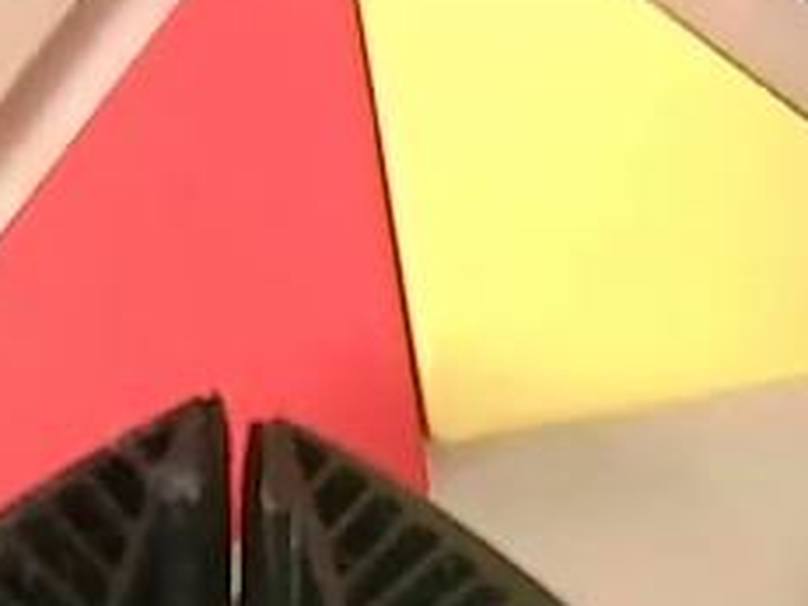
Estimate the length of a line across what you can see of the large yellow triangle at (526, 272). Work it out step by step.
Actual size ≈ 4.6 cm
Edge pixels: (427, 403), (702, 40)
Size in pixels = √((702 - 427)² + (403 - 40)²) = 455 px
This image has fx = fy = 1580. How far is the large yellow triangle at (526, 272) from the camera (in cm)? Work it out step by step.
Depth = focal length × actual size / size in pixels = 1580 × 4.6 / 455 = 16.0 cm
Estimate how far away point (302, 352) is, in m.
0.15
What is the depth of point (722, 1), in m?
0.16
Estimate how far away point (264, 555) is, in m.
0.12
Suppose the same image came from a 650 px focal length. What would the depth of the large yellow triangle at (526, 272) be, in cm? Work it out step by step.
Depth = focal length × actual size / size in pixels = 650 × 4.6 / 455 = 6.6 cm
